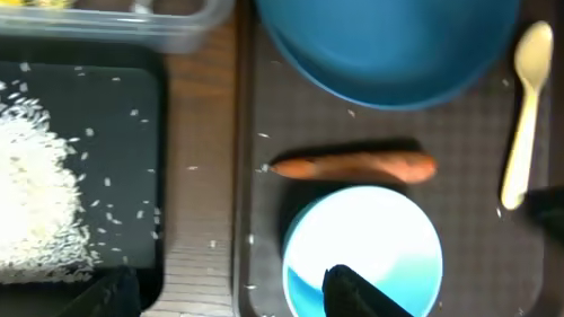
1. The black tray @ (130, 98) would linger in the frame longest under a pan in which direction, left or right?
left
2. To tap the carrot @ (351, 164) on the edge nearest to the gripper, which edge should the gripper aim for, right or left as seen by the camera?
left
3. Which way should the black tray @ (130, 98) slide to get farther from the centre of the photo, left or right?
left
